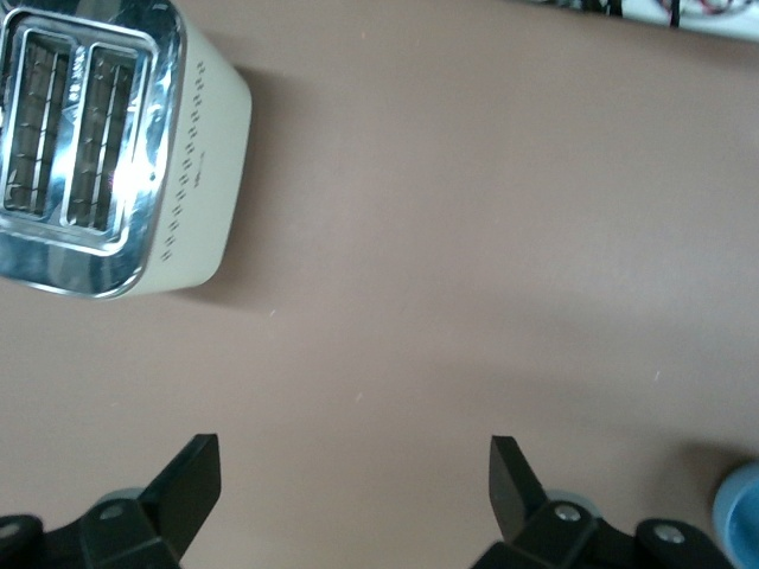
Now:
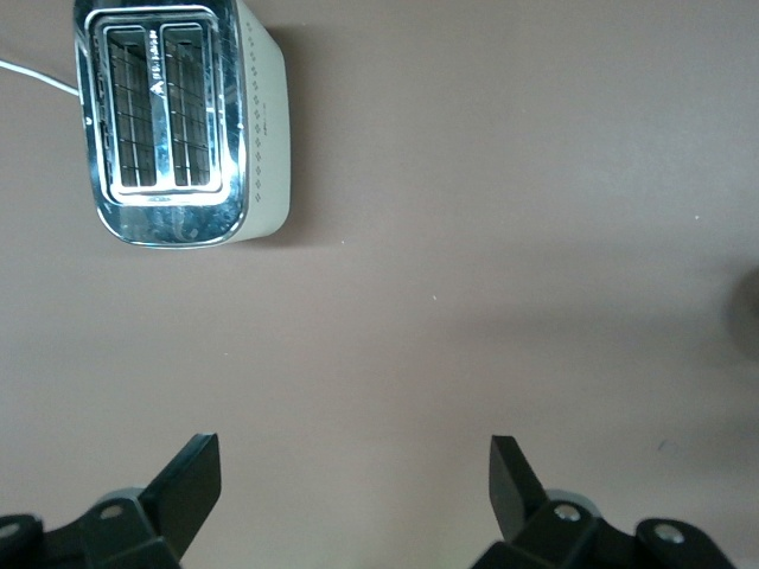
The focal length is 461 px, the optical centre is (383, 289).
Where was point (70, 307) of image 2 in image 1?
out of view
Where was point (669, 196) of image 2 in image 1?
[634, 345]
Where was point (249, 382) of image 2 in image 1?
[132, 444]
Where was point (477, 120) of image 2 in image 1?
[445, 217]
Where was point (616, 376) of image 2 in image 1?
hidden
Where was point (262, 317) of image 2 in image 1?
[164, 375]
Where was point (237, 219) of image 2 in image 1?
[129, 278]
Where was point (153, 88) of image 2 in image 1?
[68, 108]
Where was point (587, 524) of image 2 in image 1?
on the gripper
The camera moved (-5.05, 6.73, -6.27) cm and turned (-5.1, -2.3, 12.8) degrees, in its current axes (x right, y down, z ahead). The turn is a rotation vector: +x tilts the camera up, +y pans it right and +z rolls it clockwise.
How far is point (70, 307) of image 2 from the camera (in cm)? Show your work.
Match in image 1: out of view, so can't triangulate
Estimated depth ≈ 63.6 cm
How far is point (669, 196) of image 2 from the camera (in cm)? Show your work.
Match in image 1: (634, 345)
Lens distortion: small
With the camera's turn undone = (634, 345) rotated by (5.1, 2.3, -12.8) degrees = (660, 245)
Parallax in y = 245 − 196 = 49 px
Pixels from centre = 245 − 289 = -44 px
Depth = (focal length × move down − pixels from centre × move ahead) / parallax = (461 × 6.73 − (-44) × (-6.27)) / 49 = (3102.53 − 275.88) / 49 = 2826.65 / 49 = 57.7 cm
